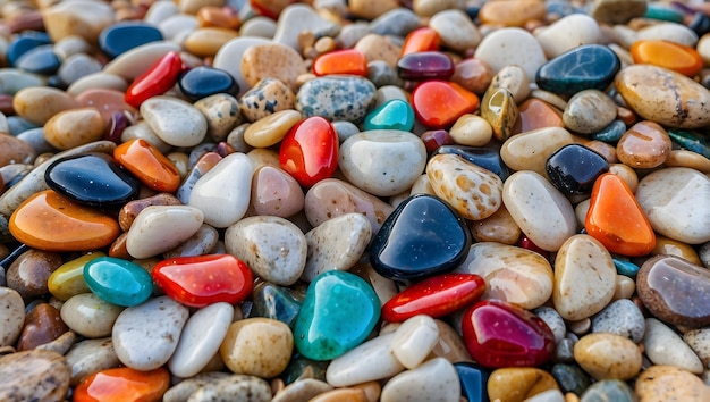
> How far is the crimson red stone at <434, 296> from the dark blue stone at <420, 240> (mm)? A rough figure will do.
18 mm
> How far is the teal green stone at <335, 316> from the bright orange pebble at <618, 218> (mm)? A rough figure will do.
89 mm
> How far is point <352, 197> from the glossy polished pebble at <61, 224> (mm)? A rough figure will do.
87 mm
> How far is point <600, 283> from point <455, 224> (mm)? A rough figure will do.
44 mm
> Give me the depth of the crimson red stone at <434, 296>. Give it in mm. A rough figure will do.
261 mm
> i need the depth for the teal green stone at <335, 316>
Give it in mm. A rough figure will do.
260 mm
> Point <352, 197> is how far from the camera (mm)? A rough figure will do.
293 mm
> Depth reading at the dark blue stone at <420, 240> (mm)? A rough figure will do.
270 mm
